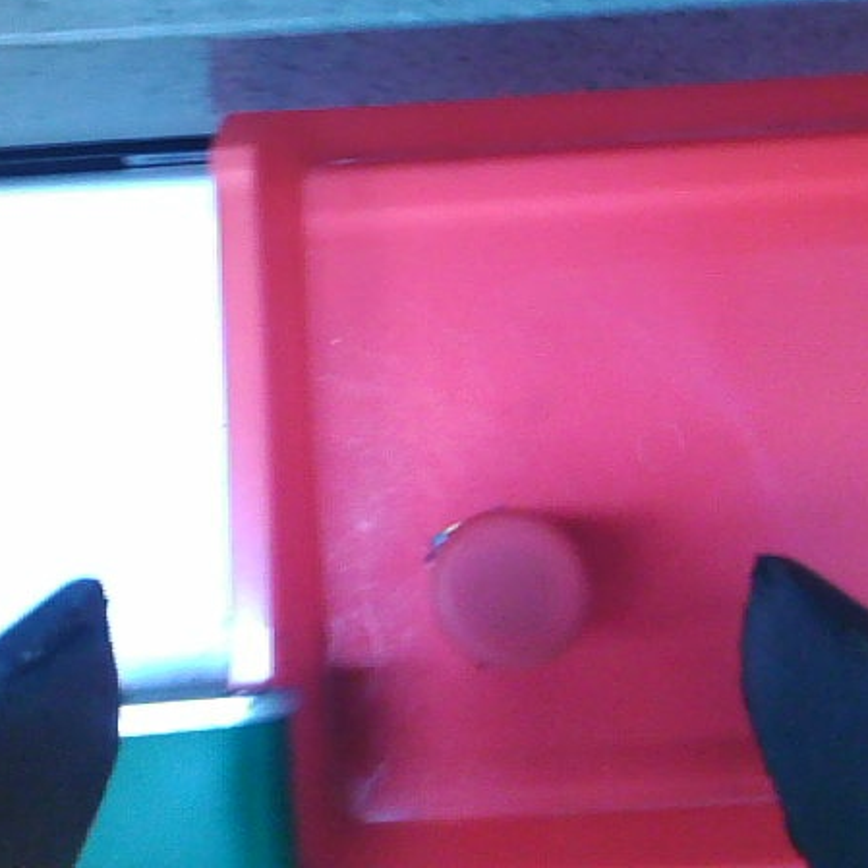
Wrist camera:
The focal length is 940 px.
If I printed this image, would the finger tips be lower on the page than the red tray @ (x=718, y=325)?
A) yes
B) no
A
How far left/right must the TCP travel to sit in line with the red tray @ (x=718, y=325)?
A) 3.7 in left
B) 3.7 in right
B
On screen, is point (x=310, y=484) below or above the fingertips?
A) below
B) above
B
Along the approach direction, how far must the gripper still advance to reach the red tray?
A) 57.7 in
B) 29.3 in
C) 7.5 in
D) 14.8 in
C
